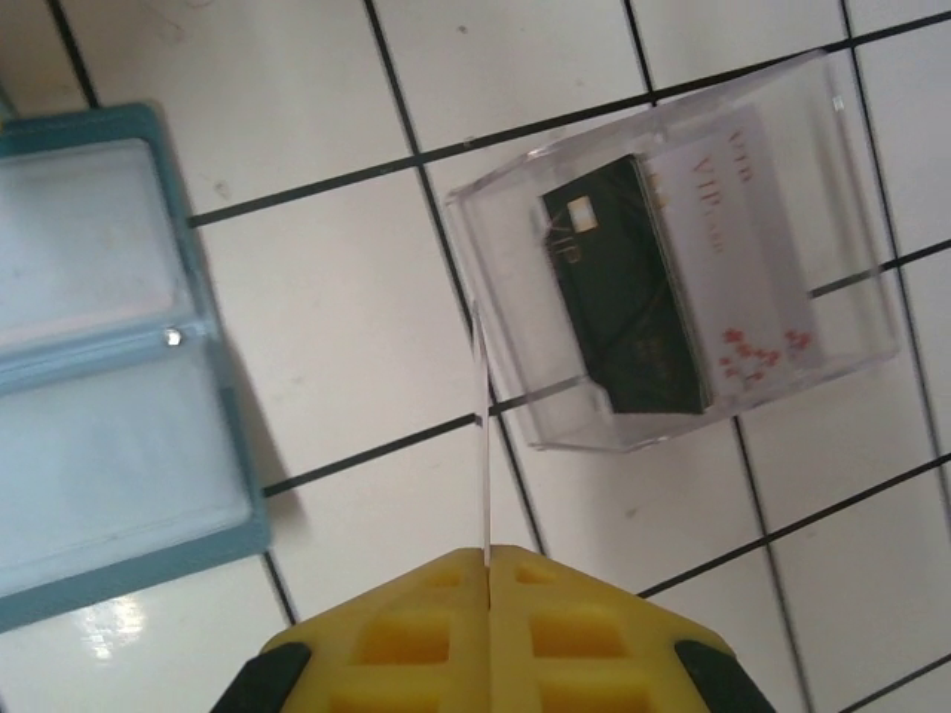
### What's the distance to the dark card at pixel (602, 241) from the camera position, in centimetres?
20.1

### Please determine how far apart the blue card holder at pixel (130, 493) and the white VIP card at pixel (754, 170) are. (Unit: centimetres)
22.9

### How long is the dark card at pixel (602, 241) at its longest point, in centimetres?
8.6

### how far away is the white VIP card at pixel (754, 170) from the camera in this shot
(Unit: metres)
0.181

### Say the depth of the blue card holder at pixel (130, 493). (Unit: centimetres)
19.7

